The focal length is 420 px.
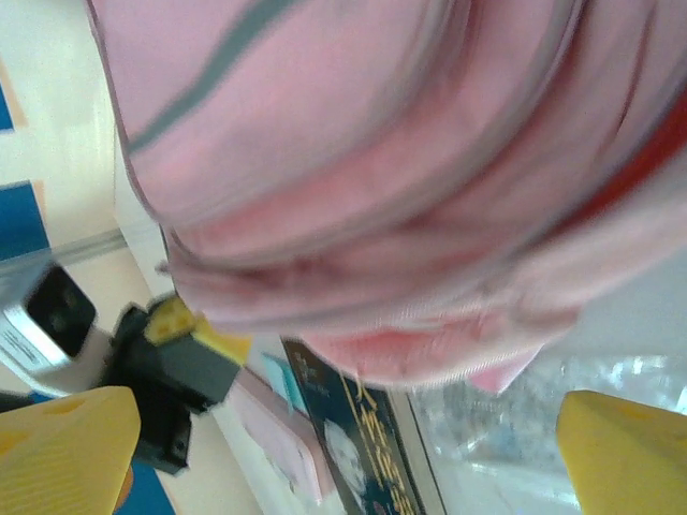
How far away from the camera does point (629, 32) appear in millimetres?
118

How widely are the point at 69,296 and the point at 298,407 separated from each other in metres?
0.291

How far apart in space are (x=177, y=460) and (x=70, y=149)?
22.84 inches

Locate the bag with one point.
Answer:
(353, 161)

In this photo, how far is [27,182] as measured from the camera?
64.9cm

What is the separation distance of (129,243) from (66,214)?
0.132 m

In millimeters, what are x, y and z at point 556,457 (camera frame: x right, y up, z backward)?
(113, -105, -219)

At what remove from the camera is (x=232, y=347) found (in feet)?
0.756

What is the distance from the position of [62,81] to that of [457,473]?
611 mm

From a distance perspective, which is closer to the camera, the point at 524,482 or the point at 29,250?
the point at 524,482

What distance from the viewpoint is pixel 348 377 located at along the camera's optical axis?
1.079 feet

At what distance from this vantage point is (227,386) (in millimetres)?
243

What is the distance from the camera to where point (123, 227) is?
85.8 centimetres

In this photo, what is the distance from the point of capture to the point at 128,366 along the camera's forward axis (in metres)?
0.233

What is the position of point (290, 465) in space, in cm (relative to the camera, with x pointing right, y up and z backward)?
(-5.9, -24.0, -48.5)

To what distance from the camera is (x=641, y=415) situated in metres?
0.077

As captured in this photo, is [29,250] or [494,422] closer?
[494,422]

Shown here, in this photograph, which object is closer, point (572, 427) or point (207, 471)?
point (572, 427)
